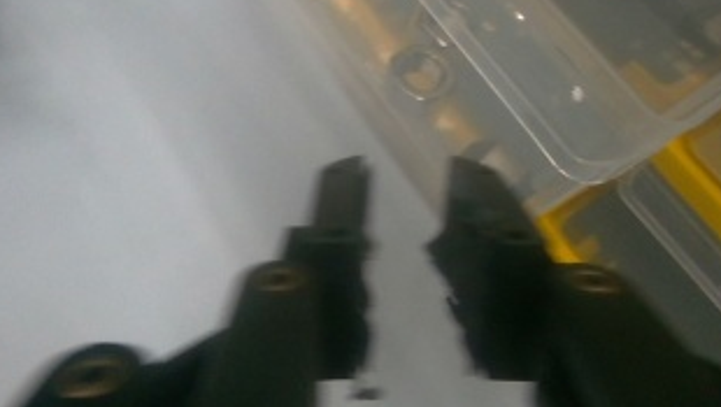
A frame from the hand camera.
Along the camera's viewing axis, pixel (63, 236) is 0.249 m out.
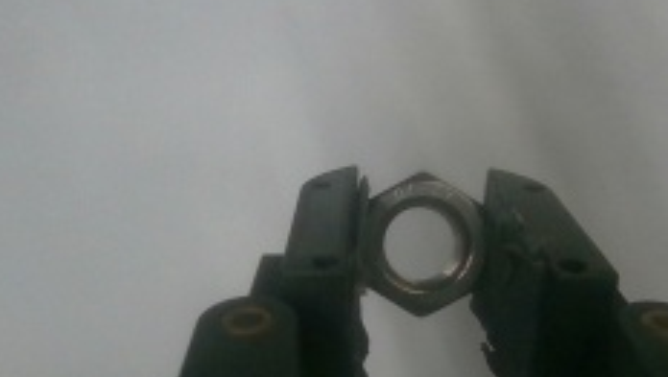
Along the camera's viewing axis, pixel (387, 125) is 0.186 m out.
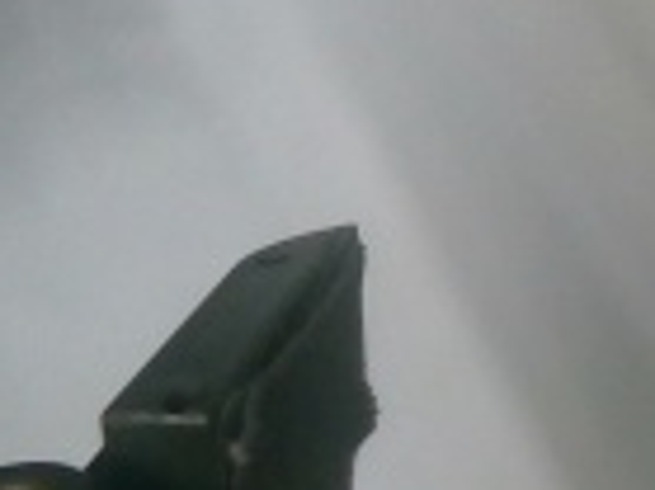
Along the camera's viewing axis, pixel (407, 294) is 0.287 m out.
